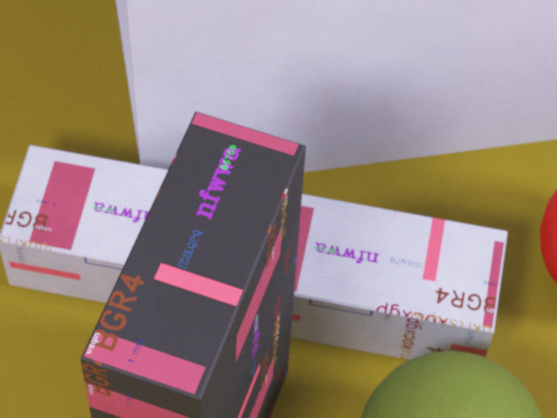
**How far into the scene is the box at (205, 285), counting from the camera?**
approximately 46.6 cm

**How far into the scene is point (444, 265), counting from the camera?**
approximately 62.2 cm

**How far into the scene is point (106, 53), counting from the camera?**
approximately 71.6 cm

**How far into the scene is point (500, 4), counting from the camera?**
approximately 60.6 cm

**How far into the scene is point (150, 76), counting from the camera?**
approximately 60.7 cm

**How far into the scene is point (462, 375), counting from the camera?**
approximately 56.6 cm

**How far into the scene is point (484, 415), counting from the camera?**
approximately 55.7 cm

